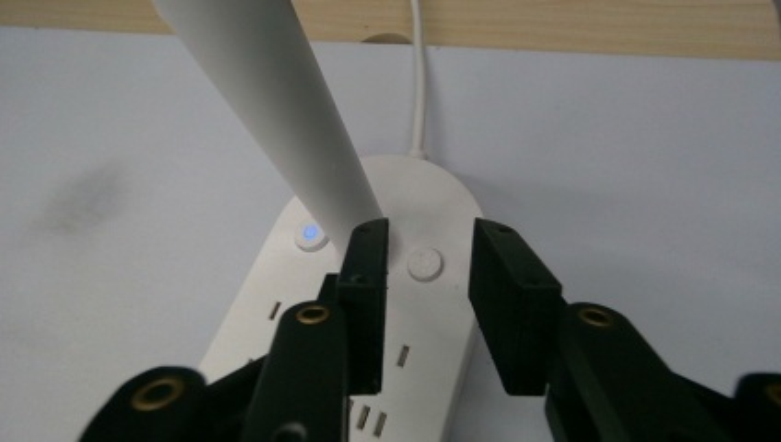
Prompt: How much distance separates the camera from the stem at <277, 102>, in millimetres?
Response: It's roughly 84 millimetres from the lens.

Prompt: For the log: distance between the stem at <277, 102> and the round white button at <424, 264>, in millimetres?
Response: Close to 93 millimetres.

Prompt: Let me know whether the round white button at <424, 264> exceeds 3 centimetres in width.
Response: No

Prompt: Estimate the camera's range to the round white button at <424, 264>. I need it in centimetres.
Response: Its depth is about 15.8 centimetres.

